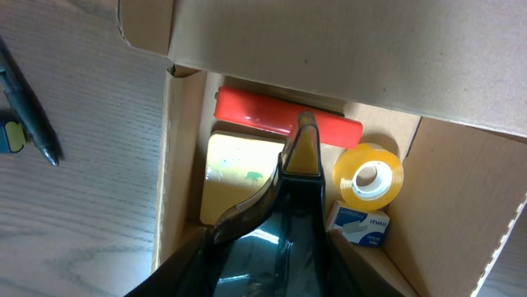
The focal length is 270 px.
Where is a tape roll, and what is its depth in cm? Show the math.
Pixel: (368, 197)
Edges: (341, 194), (397, 157)
Apparent size = √((397 − 341)² + (194 − 157)²) = 67 px
Real size ≈ 5.4 cm
Distance from the camera = focal length × real size / apparent size = 270 × 5.4 / 67 = 21.8 cm
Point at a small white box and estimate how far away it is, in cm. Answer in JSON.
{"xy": [361, 225], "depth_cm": 23.7}
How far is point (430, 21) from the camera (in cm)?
10.9
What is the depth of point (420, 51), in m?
0.112
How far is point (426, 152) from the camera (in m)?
0.213
